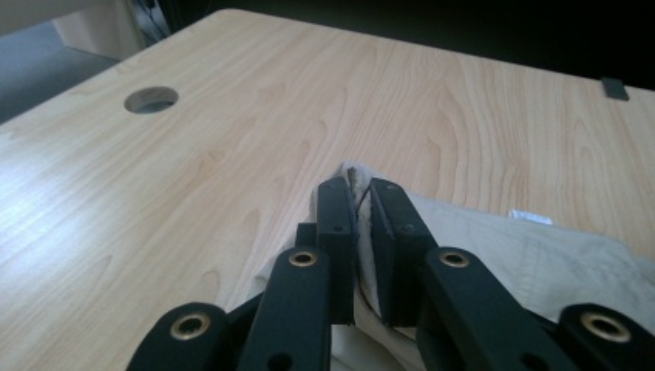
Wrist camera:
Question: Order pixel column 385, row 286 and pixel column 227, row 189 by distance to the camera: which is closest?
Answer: pixel column 385, row 286

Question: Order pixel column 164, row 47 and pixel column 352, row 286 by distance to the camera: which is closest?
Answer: pixel column 352, row 286

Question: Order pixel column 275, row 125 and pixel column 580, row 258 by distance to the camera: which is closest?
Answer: pixel column 580, row 258

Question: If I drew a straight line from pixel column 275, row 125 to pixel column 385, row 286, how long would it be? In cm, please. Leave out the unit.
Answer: 24.0

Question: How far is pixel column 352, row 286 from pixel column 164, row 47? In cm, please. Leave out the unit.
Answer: 42.9

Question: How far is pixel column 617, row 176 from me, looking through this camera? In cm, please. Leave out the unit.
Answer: 27.0

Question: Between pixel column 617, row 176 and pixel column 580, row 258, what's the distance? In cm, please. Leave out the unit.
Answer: 11.7

